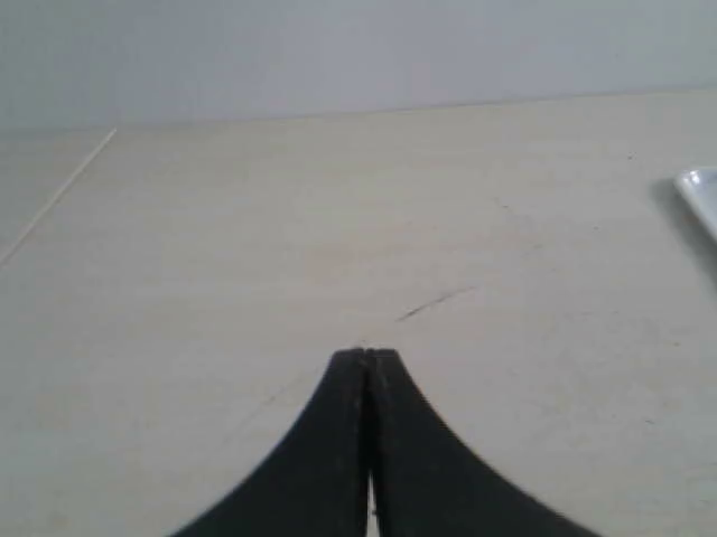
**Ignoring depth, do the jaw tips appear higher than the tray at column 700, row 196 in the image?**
No.

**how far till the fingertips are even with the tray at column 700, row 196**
Something like 0.331 metres.

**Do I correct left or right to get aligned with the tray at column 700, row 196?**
Right, no doubt.

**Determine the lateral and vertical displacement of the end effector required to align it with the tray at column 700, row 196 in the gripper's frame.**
Shift 0.274 metres right and 0.049 metres down.

